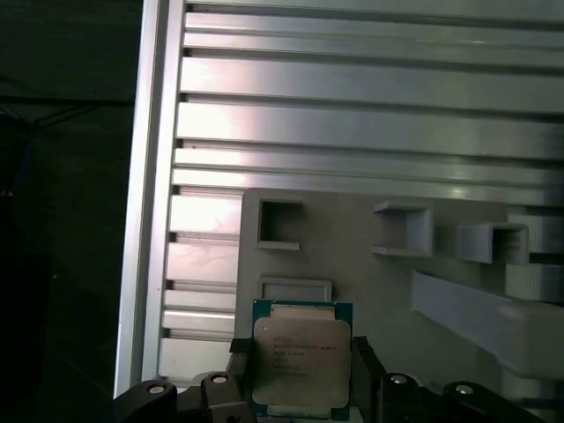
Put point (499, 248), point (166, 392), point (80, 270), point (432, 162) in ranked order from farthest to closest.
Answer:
point (80, 270) > point (432, 162) > point (499, 248) > point (166, 392)

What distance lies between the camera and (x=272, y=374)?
5.94 inches

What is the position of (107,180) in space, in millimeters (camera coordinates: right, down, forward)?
(-582, -117, 1168)

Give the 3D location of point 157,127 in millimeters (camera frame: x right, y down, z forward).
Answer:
(-106, -76, 300)

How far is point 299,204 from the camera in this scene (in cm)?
25.6

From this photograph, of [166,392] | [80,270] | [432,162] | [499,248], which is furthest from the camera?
[80,270]

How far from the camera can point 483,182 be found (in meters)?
0.294

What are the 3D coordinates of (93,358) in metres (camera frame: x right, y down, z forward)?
(-0.611, 0.469, 1.135)

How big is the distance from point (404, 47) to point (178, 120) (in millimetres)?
204

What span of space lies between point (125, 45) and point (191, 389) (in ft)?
4.420

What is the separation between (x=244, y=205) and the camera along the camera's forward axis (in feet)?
0.945

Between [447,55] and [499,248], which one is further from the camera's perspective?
[447,55]

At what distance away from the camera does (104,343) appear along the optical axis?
113.5 centimetres

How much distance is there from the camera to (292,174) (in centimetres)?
29.6

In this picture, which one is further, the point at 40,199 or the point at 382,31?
the point at 40,199

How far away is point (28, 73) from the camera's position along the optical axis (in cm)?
118.9

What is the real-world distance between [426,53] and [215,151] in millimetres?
199

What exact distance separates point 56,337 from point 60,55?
95.2cm

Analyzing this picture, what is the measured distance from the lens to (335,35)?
0.988 feet

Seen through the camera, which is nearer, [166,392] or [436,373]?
[166,392]

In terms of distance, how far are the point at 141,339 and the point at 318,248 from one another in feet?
0.547

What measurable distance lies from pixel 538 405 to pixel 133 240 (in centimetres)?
36.2

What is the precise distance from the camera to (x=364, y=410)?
0.119 m
